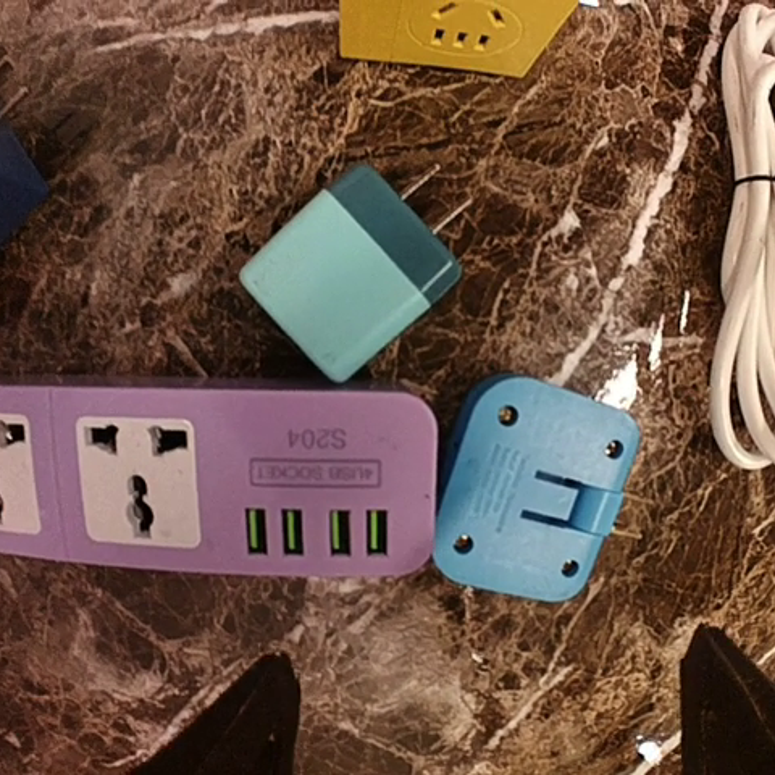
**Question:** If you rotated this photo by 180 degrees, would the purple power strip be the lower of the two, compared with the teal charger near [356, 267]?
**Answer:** no

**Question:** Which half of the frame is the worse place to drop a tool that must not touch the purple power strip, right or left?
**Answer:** left

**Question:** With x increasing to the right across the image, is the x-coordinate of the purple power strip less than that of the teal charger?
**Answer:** yes

